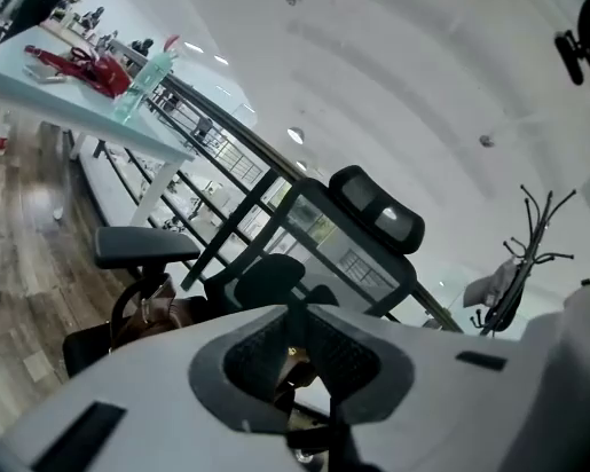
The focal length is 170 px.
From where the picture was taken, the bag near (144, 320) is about 0.2m away.
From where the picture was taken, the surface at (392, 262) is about 0.5m away.
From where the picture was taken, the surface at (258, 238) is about 0.5m away.
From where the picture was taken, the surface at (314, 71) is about 2.7m away.
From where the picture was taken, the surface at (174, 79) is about 0.7m away.
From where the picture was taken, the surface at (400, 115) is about 2.4m away.
